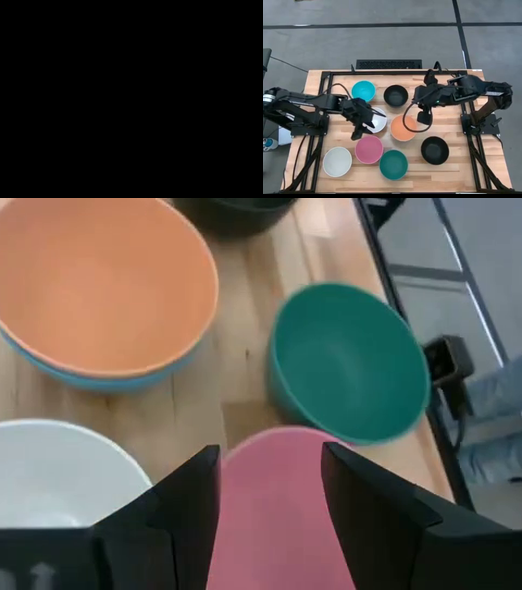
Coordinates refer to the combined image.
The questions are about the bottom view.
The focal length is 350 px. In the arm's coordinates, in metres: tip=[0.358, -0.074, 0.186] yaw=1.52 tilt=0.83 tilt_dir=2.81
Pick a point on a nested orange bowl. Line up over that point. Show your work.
Nested orange bowl: pixel (98, 285)
Going straight down, the gripper lands at: (181, 521)
Gap right in the picture ~ -0.086 m
Gap up in the picture ~ 0.177 m
Picture right, in the arm's axes = (cos(yaw), sin(yaw)) = (cos(1.52), sin(1.52)) = (0.051, 0.999)
Picture up, in the arm's axes = (-sin(yaw), cos(yaw)) = (-0.999, 0.051)
Move = gap right * picture right + gap up * picture up = -0.086 * (0.051, 0.999) + 0.177 * (-0.999, 0.051) = (-0.181, -0.077) m
Target = tip + move = (0.358, -0.074) + (-0.181, -0.077) = (0.177, -0.151) m
Length of the move = sqrt((-0.181)**2 + (-0.077)**2) = 0.197 m
Lined up before the move (within 0.02 m)? 0.197 >= 0.02, so no
